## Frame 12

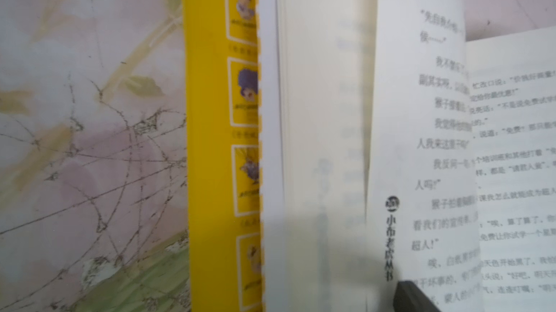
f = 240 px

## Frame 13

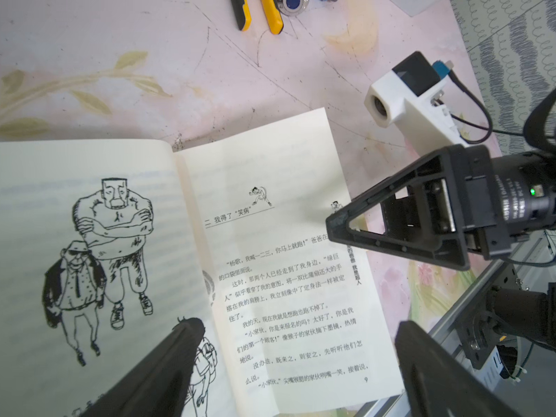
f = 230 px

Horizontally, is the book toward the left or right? Left
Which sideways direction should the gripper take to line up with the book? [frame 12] Right
